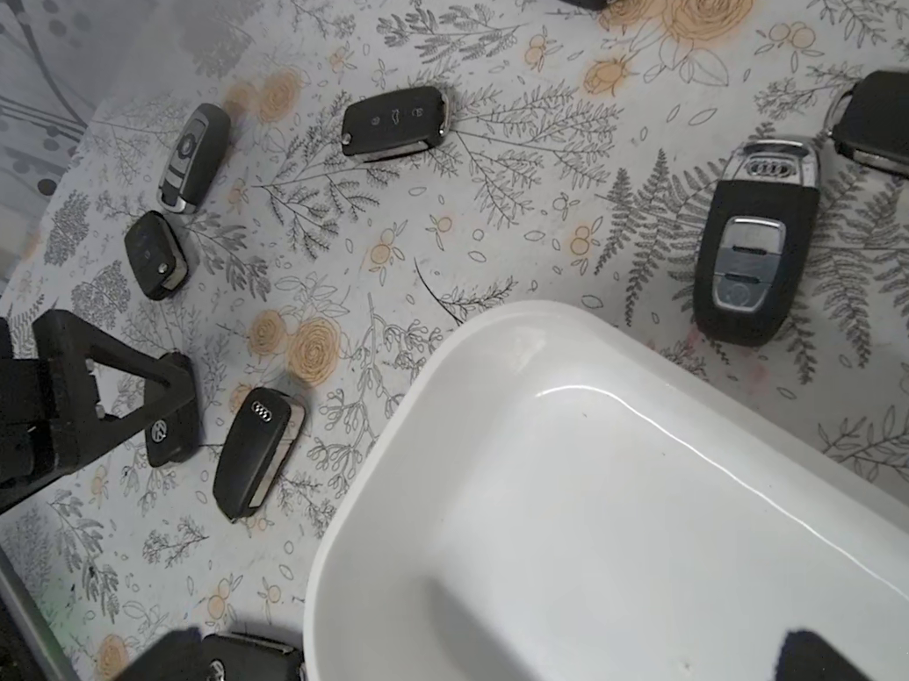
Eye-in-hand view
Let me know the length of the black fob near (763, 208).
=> 81 mm.
